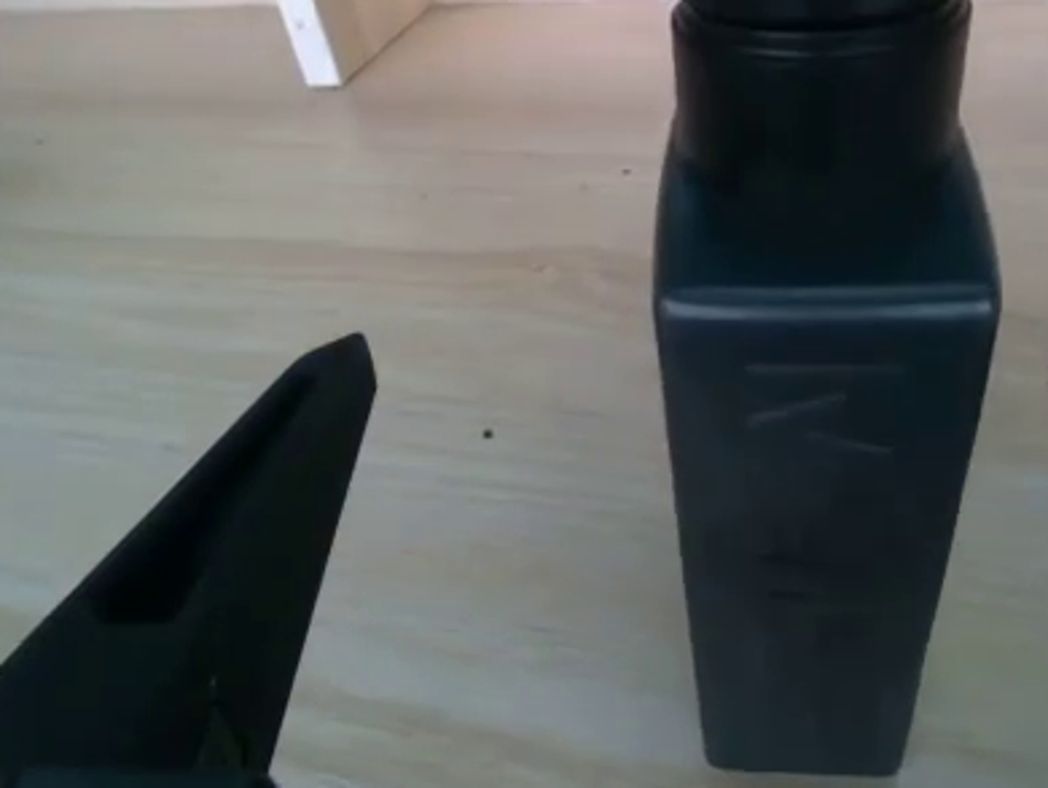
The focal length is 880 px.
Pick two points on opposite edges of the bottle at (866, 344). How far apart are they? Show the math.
Physical span: about 3.1 cm
Edge pixels: (657, 344), (992, 344)
Apparent span = 992 - 657 = 335 px
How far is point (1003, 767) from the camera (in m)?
0.15
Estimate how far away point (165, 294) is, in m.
0.28
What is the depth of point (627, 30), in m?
0.39
